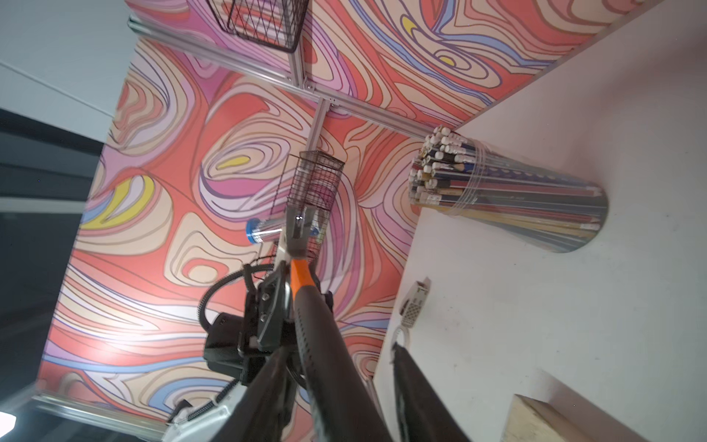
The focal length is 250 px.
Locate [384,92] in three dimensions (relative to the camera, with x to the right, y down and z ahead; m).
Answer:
(0.114, -0.321, 0.662)

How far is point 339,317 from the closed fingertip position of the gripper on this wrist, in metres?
0.70

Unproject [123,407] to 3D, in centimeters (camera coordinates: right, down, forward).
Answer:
(-59.8, 47.8, 67.8)

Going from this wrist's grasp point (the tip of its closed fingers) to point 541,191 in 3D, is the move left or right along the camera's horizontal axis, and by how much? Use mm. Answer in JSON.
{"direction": "right", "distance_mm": 207}

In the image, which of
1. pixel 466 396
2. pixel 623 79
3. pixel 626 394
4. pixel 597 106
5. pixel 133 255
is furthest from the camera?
pixel 133 255

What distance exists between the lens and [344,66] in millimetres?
612

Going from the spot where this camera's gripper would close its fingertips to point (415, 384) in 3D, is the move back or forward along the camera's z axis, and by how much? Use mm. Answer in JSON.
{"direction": "back", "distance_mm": 22}

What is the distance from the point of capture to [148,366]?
683mm

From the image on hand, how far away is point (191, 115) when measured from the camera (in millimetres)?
680

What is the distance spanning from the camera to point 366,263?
76.1cm

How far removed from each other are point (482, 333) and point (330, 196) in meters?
0.43

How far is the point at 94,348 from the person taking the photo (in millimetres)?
665

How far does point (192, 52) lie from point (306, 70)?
1.007 feet

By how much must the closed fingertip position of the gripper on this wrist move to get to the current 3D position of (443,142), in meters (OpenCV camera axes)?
(0.102, -0.124, 0.154)

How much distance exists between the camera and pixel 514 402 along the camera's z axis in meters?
0.26

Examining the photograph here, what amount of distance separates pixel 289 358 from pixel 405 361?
0.25 metres

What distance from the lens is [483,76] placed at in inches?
19.67

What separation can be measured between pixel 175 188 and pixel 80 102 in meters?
1.28

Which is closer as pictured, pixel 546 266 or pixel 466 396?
pixel 546 266

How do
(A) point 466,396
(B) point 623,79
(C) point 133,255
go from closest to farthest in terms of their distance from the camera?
(B) point 623,79 → (A) point 466,396 → (C) point 133,255

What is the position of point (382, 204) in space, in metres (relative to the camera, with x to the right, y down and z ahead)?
(0.124, -0.048, 0.761)

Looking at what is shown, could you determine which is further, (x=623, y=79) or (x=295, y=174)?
(x=295, y=174)

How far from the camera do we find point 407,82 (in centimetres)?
59.5

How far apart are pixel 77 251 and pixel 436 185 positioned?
2.952 feet

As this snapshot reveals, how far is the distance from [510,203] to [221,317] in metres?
0.37

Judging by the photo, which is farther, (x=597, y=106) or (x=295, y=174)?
(x=295, y=174)

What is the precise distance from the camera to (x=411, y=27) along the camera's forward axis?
45.3 centimetres
